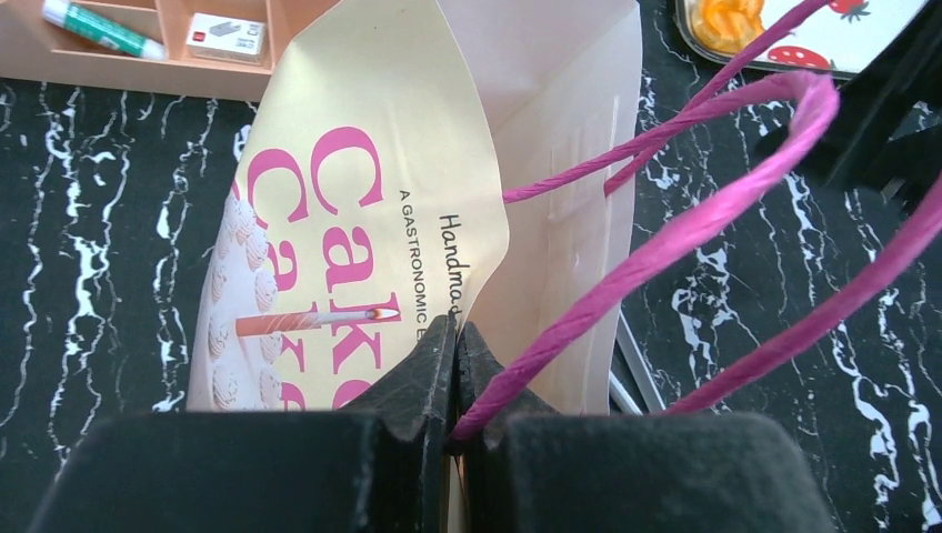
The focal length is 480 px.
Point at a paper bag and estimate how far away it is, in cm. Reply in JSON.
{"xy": [361, 244], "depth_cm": 15.9}
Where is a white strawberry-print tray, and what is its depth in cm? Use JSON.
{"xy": [845, 33], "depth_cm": 49.6}
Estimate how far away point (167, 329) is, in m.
0.35
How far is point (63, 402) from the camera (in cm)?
33.5
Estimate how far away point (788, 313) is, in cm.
41.1
